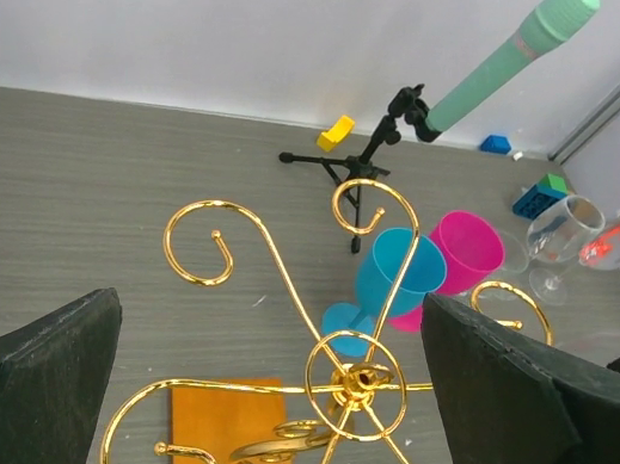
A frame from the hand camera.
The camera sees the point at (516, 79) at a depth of 90.7 cm.
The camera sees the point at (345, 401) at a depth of 26.0 cm.
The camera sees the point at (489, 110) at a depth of 96.2 cm.
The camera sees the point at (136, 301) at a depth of 58.5 cm.
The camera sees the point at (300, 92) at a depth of 83.6 cm.
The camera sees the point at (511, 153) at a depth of 104.2 cm.
